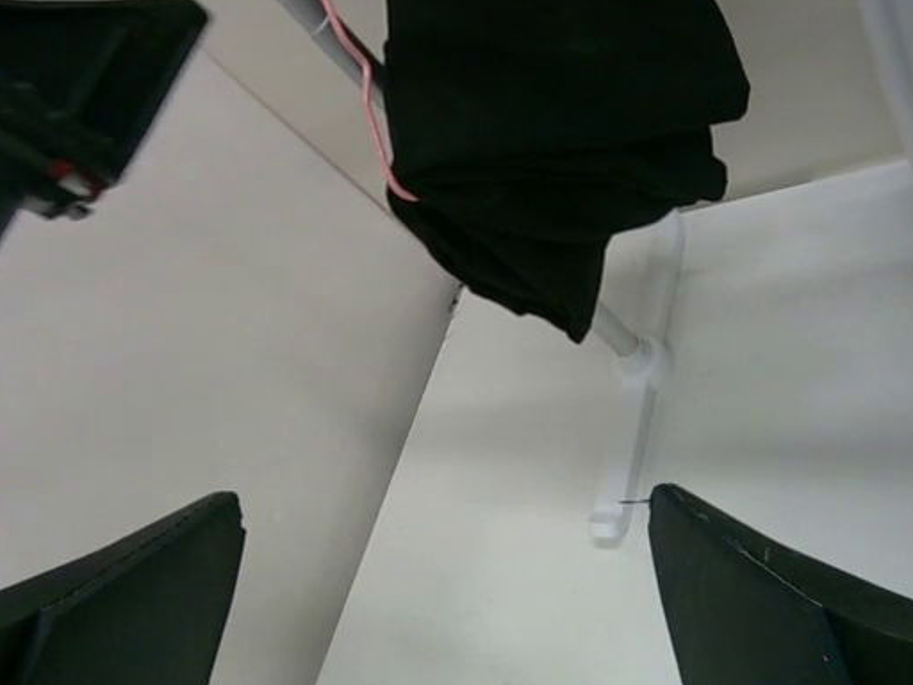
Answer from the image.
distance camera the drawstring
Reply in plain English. About 16.5 inches.
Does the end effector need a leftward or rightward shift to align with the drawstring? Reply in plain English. Left, no doubt.
